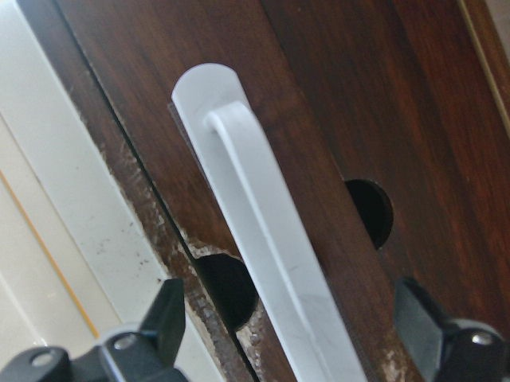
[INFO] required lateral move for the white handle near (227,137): Left
